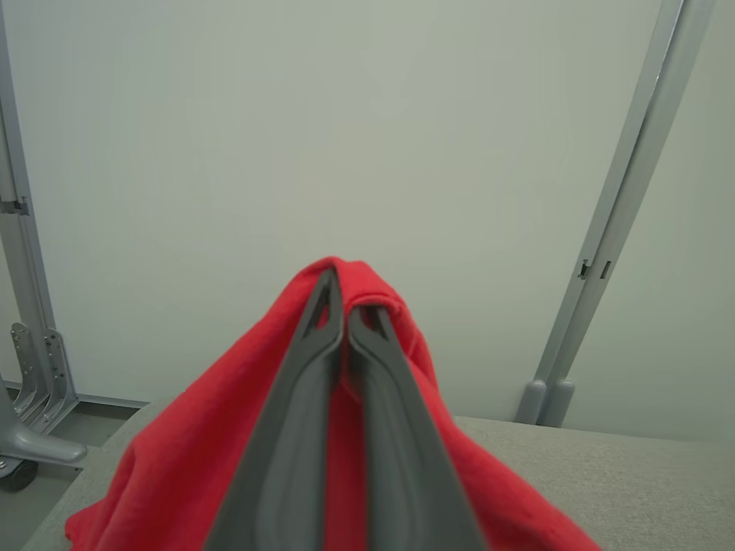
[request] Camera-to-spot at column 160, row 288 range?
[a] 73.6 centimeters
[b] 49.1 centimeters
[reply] [b] 49.1 centimeters
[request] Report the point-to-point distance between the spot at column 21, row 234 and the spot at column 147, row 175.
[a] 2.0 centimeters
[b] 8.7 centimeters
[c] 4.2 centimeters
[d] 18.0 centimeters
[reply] [d] 18.0 centimeters
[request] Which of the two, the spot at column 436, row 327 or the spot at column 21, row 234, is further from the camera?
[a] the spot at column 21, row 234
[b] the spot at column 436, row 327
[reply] [b] the spot at column 436, row 327
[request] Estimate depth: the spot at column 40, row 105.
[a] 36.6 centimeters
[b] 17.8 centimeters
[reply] [a] 36.6 centimeters
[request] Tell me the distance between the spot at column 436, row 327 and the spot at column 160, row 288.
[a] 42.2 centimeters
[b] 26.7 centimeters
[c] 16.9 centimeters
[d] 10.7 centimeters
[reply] [a] 42.2 centimeters
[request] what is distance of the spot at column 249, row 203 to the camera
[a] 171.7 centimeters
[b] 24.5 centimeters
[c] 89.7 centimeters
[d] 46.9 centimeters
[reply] [d] 46.9 centimeters
